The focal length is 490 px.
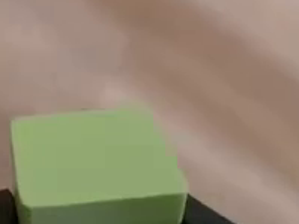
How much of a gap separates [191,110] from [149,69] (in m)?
0.034

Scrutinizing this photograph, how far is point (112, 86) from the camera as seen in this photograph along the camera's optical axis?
276 millimetres

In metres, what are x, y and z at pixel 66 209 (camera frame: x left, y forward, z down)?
(0.014, 0.080, 0.016)

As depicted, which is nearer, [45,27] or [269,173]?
[45,27]

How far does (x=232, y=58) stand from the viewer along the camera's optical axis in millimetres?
302

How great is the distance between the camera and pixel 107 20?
0.278m

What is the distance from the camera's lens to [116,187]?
0.084 m

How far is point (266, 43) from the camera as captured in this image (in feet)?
1.015

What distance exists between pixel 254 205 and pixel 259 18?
0.109 meters

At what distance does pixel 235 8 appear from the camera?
304 millimetres

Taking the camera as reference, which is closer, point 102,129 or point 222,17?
point 102,129

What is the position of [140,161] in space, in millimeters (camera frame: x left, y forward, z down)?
(2, 90, 9)

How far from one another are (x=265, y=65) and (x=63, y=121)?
0.227 meters

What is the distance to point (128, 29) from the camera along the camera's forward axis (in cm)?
28.2

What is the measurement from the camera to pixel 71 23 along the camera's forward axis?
0.890 feet

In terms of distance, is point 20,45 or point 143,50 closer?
point 20,45

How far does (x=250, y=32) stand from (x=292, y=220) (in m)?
0.113
